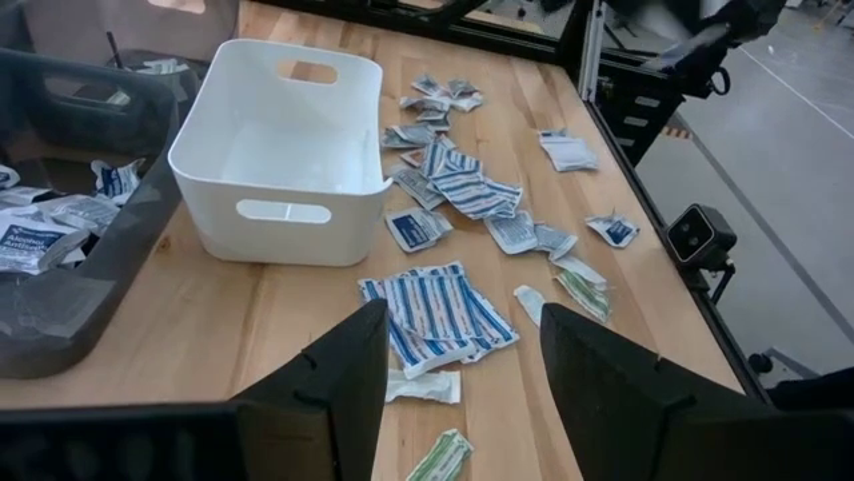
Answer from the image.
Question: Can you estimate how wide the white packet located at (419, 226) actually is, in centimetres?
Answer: 5.1

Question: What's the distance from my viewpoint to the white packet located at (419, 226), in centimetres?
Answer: 37.7

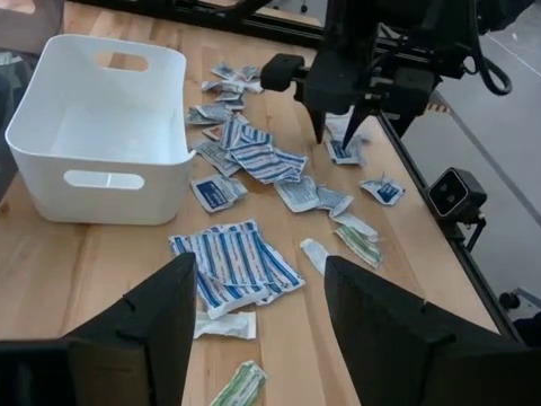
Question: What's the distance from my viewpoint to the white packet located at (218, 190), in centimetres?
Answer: 37.8

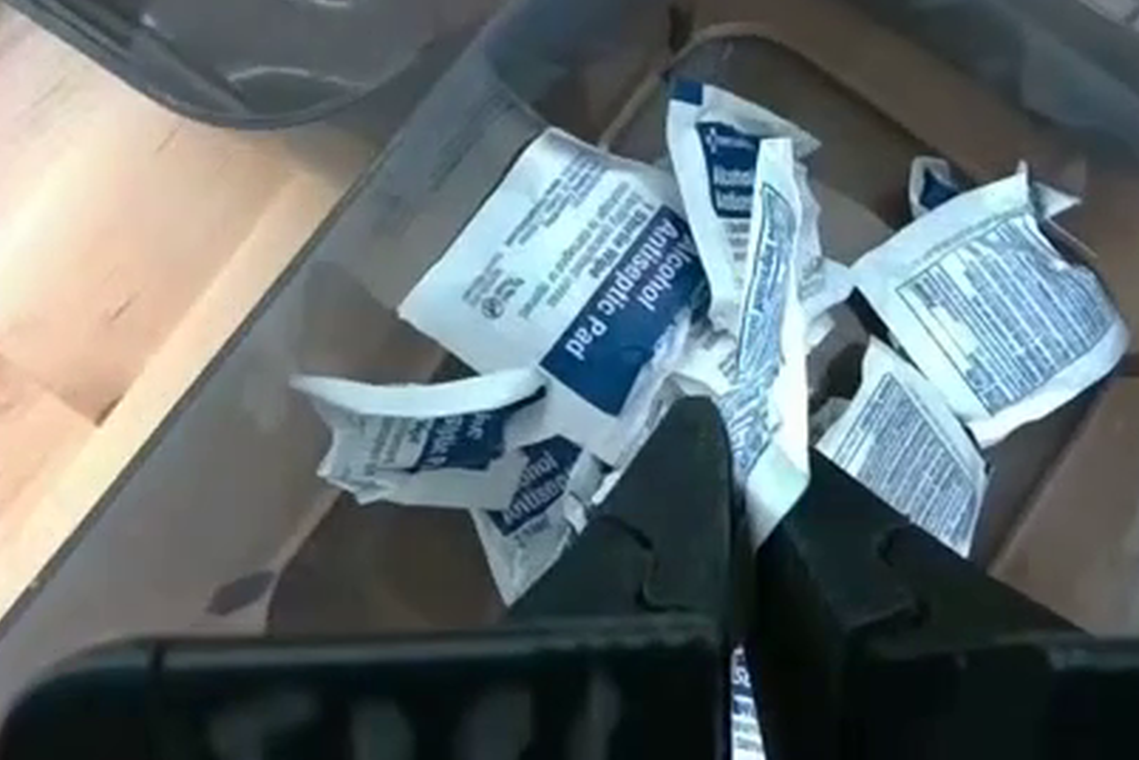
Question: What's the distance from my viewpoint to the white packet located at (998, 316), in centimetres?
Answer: 18.8

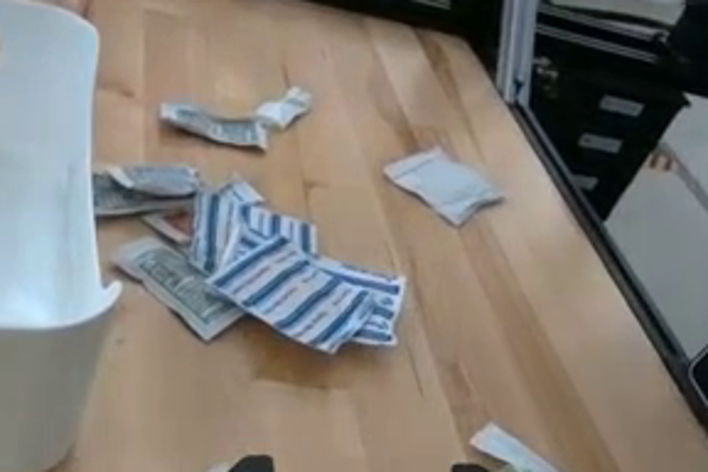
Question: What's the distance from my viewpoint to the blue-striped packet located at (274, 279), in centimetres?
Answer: 36.3

